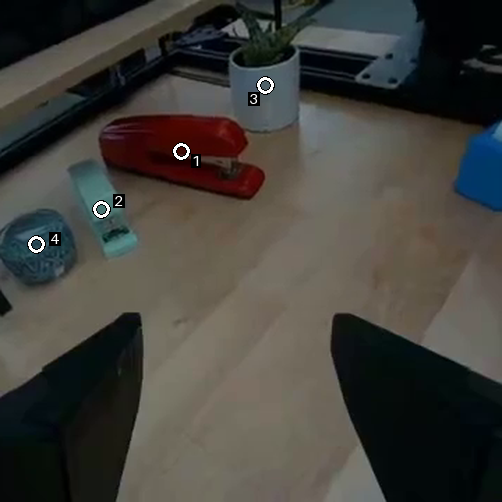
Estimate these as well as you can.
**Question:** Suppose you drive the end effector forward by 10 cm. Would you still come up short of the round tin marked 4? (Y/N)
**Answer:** Y

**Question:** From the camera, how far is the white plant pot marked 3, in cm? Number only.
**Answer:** 46.2

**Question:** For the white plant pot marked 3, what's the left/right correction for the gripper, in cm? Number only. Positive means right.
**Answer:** 6.0

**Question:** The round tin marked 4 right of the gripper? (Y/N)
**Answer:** N

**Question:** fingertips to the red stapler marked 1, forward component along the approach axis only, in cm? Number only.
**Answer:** 34.1

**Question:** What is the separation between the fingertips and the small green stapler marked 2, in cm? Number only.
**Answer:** 28.4

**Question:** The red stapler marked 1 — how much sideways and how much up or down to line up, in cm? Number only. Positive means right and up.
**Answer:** -2.4, 0.1

